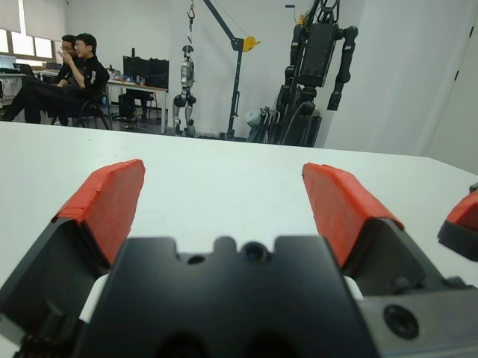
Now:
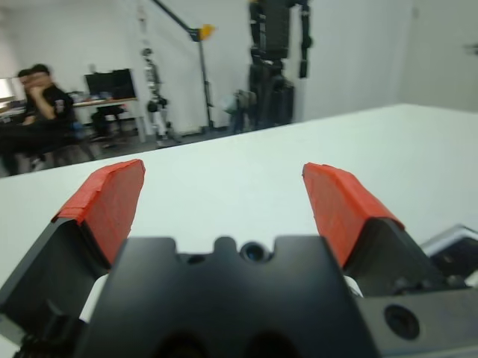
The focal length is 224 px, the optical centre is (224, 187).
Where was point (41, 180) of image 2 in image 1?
[54, 135]
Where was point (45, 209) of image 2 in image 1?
[49, 161]
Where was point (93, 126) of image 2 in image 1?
[120, 106]
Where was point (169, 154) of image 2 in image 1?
[183, 143]
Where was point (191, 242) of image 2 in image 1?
[180, 224]
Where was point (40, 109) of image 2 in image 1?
[74, 76]
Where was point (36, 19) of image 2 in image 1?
out of view
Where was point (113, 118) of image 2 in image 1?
[140, 103]
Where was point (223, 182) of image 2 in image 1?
[228, 179]
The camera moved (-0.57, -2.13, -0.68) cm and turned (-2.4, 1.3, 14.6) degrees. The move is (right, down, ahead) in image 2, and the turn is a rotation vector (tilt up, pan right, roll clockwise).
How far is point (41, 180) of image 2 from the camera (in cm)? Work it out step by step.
Match in image 1: (54, 135)
Lens distortion: small
With the camera's turn undone = (54, 135) rotated by (2.4, -1.3, -14.6) degrees = (36, 171)
Shift in y = 171 - 180 = -9 px, too small to triangulate
Depth ~ 52.6 cm
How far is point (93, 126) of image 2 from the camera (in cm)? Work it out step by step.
Match in image 1: (120, 106)
Lens distortion: small
With the camera's turn undone = (120, 106) rotated by (2.4, -1.3, -14.6) degrees = (94, 125)
Shift in x = 94 - 93 = 1 px, too small to triangulate
Depth ~ 378.6 cm
